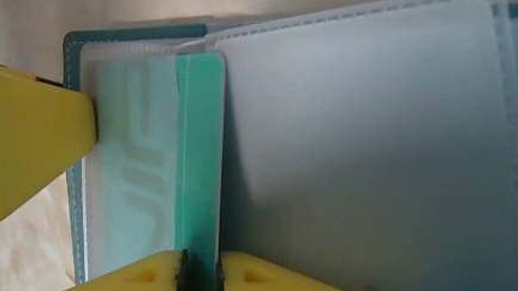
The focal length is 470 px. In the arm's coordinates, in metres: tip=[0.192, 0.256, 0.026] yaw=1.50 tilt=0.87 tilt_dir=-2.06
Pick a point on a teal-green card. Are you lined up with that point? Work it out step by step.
Teal-green card: at (200, 152)
Where the gripper would land if lowered vertically: (202, 275)
Offset right in the picture ≈ -0.002 m
Offset up in the picture ≈ 0.025 m
Picture right, in the arm's axes = (cos(yaw), sin(yaw)) = (cos(1.50), sin(1.50)) = (0.071, 0.997)
Picture up, in the arm's axes = (-sin(yaw), cos(yaw)) = (-0.997, 0.071)
Move = offset right × picture right + offset up × picture up = -0.002 × (0.071, 0.997) + 0.025 × (-0.997, 0.071) = (-0.025, 0.000) m
Target = tip + move = (0.192, 0.256) + (-0.025, 0.000) = (0.167, 0.256) m
Length of the move = √((-0.025)² + 0.000²) = 0.025 m
Lined up (within 0.02 m)? 0.025 ≥ 0.02, so no
